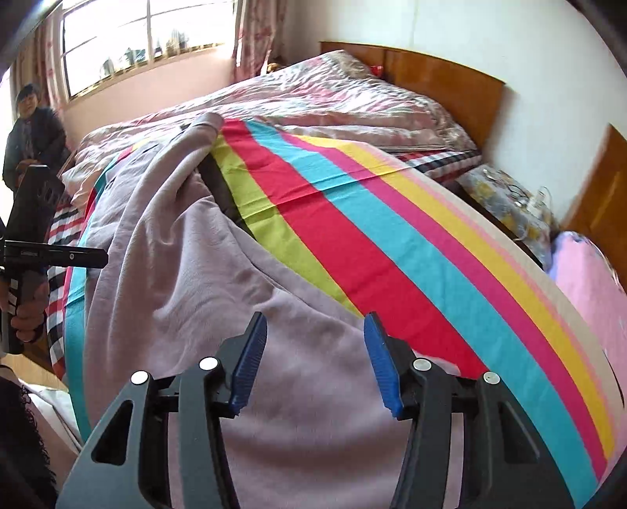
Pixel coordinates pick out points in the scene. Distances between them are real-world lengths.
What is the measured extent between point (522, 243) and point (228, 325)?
1.111 meters

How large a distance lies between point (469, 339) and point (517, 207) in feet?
3.162

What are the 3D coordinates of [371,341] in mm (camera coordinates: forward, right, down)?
(105, 25, 37)

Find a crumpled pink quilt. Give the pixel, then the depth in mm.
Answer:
(333, 98), 1192 mm

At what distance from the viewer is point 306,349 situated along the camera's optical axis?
0.145 m

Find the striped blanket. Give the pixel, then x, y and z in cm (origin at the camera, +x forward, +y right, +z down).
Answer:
(392, 243), at (26.7, 8.6, -1.9)

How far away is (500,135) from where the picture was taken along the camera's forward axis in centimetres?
91.4

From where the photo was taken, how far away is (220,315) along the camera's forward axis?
0.152 m

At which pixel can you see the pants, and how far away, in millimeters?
(164, 250), 192 millimeters

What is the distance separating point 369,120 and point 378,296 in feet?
3.071

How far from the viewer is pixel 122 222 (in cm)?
22.1

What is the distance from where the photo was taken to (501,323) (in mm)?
197

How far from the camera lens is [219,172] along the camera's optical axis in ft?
1.113

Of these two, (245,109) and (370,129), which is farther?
(245,109)

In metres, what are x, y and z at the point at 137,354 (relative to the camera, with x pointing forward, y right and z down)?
(0.141, -0.140, 0.074)

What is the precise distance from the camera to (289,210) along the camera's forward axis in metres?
0.297

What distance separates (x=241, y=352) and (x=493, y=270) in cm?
29.7

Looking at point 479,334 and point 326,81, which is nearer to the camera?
point 479,334

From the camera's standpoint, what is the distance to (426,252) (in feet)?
0.852

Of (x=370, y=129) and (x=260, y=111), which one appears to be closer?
(x=370, y=129)

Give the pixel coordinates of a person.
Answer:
(31, 132)
